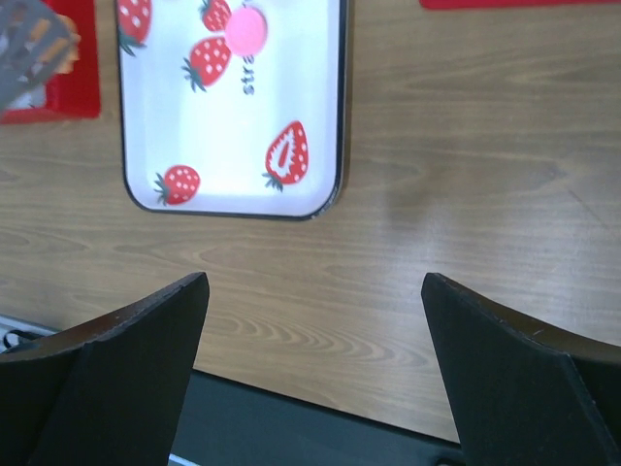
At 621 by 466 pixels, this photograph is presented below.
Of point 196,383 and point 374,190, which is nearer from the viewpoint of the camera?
point 374,190

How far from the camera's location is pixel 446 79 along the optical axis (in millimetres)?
304

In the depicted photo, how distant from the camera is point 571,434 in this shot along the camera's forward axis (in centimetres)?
6.8

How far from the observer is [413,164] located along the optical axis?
0.324m

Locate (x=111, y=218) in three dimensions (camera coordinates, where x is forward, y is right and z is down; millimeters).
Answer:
(481, -260, -20)

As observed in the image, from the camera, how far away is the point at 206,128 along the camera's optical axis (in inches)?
15.72

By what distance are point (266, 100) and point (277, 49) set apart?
1.84 inches

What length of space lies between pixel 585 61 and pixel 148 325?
324 millimetres

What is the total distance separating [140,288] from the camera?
479 mm

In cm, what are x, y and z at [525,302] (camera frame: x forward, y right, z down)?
(30.5, 17.1, 5.5)

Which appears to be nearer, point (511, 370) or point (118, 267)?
point (511, 370)

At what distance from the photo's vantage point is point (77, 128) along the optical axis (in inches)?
18.98

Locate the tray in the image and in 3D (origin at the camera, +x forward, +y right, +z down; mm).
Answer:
(233, 127), at (386, -83, -109)

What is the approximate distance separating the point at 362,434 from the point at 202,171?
317mm

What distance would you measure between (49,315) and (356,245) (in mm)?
498

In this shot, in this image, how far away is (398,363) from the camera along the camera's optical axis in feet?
1.168

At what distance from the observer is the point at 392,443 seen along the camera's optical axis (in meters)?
0.361

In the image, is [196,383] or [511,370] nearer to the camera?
[511,370]
